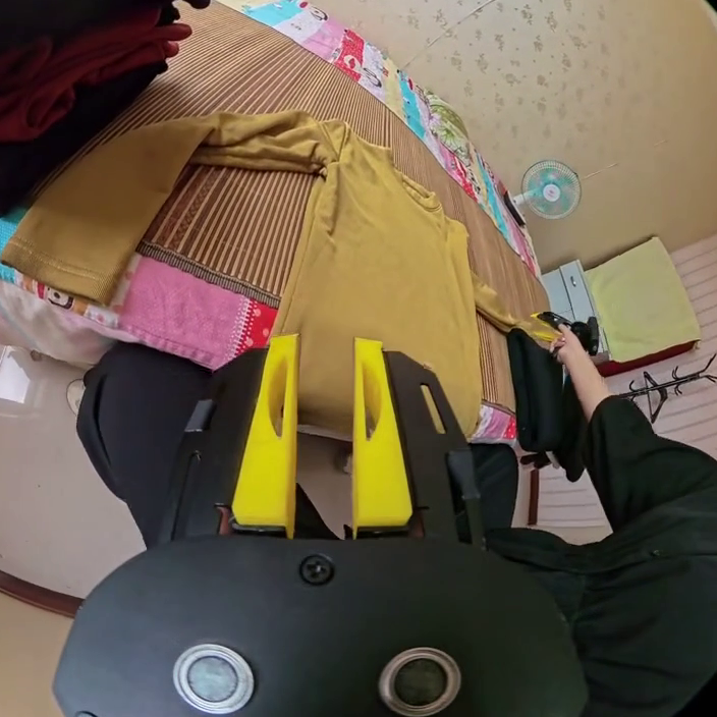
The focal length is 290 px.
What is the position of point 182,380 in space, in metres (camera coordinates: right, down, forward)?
(-0.170, 0.023, 0.247)

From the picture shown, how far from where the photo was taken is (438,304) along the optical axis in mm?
534

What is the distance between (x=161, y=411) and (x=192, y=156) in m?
0.30

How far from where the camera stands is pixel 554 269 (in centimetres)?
236.3

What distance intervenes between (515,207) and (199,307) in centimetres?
196.9

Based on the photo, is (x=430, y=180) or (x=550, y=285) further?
(x=550, y=285)

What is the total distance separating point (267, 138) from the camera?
32.5cm

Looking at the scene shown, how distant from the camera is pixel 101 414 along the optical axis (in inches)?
8.01

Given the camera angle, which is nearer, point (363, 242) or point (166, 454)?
point (166, 454)

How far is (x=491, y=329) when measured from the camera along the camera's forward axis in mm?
734

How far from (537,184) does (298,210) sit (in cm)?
180.1

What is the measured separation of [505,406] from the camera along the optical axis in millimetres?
687

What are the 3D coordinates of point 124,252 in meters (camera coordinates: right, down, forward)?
(-0.205, -0.093, 0.189)

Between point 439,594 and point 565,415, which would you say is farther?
point 565,415

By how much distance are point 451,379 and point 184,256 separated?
1.509 ft

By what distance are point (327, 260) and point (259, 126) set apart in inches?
9.03

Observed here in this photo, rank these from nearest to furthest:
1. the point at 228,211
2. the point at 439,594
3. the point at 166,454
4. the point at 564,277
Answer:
1. the point at 439,594
2. the point at 166,454
3. the point at 228,211
4. the point at 564,277

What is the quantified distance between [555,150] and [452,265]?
1728mm

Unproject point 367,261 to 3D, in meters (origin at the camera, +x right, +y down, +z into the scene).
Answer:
(0.015, -0.146, 0.417)

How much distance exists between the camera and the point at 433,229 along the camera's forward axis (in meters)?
0.61

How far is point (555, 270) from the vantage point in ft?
7.54

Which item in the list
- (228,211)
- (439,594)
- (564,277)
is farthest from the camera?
(564,277)

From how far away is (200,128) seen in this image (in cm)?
22.5
